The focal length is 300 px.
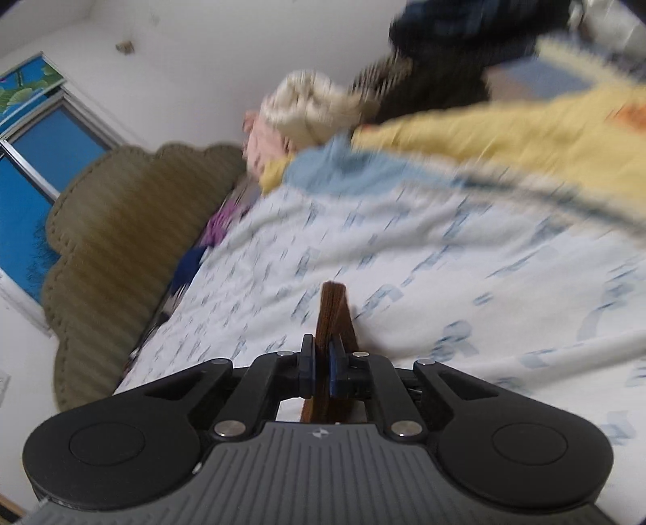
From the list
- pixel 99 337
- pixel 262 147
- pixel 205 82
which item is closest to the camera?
pixel 262 147

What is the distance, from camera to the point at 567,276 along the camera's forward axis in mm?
113

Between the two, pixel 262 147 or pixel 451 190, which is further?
pixel 262 147

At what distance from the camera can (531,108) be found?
0.605 feet

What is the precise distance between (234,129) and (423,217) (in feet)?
7.169

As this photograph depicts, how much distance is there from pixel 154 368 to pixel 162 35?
2.234m

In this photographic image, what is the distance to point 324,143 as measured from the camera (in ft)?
2.132

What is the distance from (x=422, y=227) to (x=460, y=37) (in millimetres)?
527

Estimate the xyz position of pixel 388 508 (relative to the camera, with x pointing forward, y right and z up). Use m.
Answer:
(0.035, 0.011, -0.037)

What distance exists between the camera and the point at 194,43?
1.498m

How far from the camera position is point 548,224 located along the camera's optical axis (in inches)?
5.43

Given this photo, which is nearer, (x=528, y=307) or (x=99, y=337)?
(x=528, y=307)

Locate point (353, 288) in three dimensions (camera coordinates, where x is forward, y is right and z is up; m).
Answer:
(0.227, 0.026, -0.014)

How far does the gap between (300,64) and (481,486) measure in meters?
2.023

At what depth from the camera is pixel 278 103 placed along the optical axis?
665mm

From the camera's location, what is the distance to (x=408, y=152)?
30.7cm

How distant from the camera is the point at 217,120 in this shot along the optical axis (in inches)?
77.26
